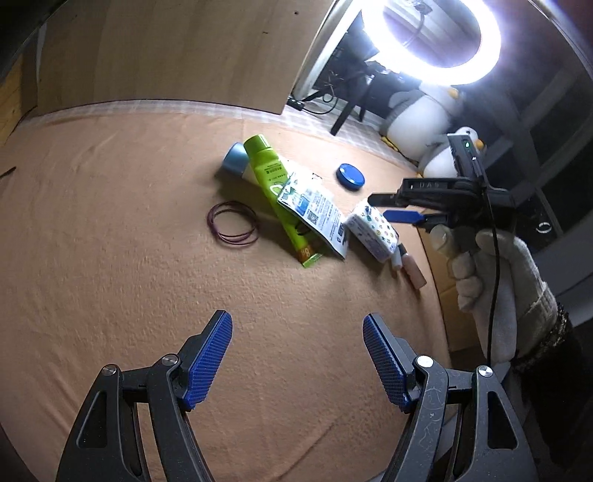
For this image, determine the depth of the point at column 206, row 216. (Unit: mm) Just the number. 226
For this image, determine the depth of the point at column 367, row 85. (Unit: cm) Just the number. 36.4
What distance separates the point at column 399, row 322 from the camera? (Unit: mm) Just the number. 267
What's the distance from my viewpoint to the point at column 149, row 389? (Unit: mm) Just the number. 54
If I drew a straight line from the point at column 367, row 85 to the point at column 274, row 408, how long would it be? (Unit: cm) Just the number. 54.8
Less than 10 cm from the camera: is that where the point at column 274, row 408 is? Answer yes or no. no
